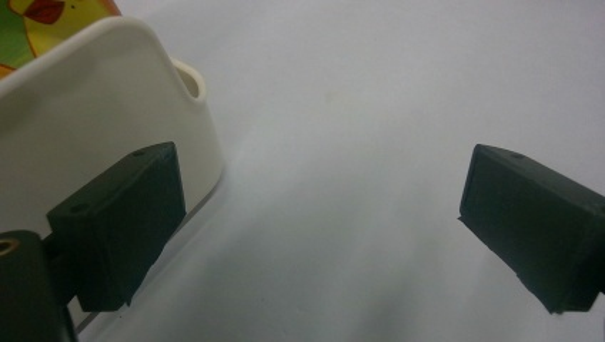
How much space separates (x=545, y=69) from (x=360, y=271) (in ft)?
0.559

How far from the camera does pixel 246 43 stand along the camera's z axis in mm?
222

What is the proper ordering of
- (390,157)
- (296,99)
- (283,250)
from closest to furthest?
(283,250) < (390,157) < (296,99)

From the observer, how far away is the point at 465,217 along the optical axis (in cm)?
8.9

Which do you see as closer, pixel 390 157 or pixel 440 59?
pixel 390 157

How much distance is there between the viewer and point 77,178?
0.088 meters

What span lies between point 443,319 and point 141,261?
4.18 inches

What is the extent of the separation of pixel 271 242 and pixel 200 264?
0.105 feet

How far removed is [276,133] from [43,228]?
11.4 cm

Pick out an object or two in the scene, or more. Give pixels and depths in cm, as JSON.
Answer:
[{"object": "pouch", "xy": [50, 19], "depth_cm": 8.0}]

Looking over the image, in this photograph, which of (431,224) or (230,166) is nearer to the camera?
(431,224)

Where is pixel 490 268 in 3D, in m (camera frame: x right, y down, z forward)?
(0.076, 0.040, 0.125)

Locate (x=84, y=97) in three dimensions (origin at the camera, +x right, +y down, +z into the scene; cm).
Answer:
(-5.5, -1.8, 7.7)

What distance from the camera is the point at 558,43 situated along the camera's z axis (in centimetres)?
19.7

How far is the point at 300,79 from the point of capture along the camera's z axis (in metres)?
0.196

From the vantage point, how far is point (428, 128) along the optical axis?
0.544ft

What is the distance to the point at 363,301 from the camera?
12.1cm

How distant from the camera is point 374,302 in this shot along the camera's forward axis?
0.121m
